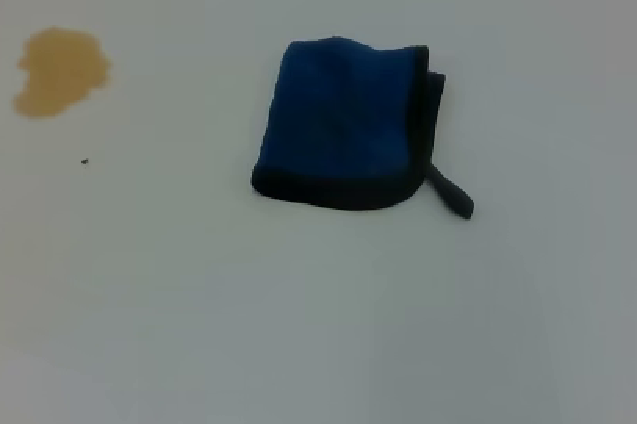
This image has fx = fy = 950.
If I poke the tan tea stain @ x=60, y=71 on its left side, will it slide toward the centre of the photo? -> yes
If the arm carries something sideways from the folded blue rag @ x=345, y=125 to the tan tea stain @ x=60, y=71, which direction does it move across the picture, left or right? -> left
